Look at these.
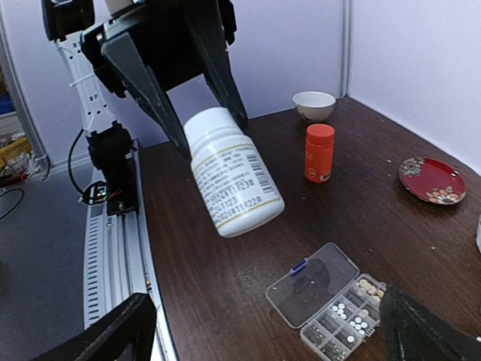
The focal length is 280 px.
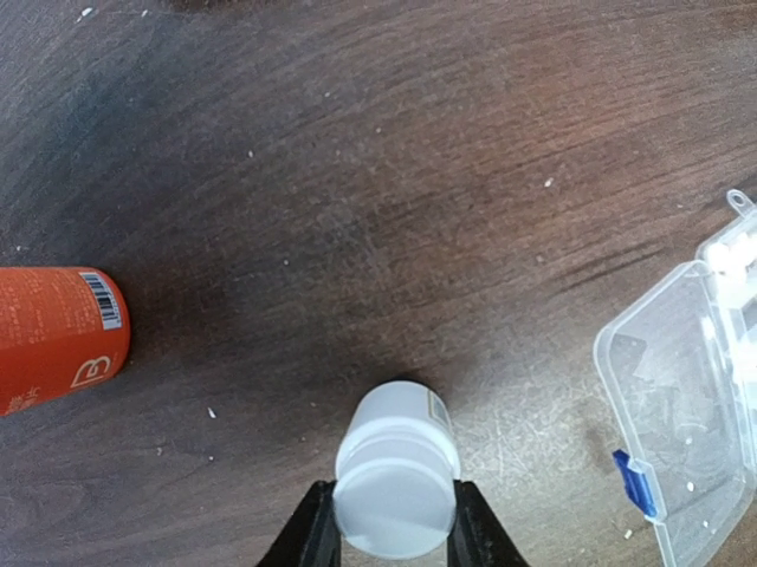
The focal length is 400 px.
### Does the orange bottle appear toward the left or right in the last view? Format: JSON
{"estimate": "left"}

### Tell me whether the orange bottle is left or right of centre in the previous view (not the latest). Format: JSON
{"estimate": "right"}

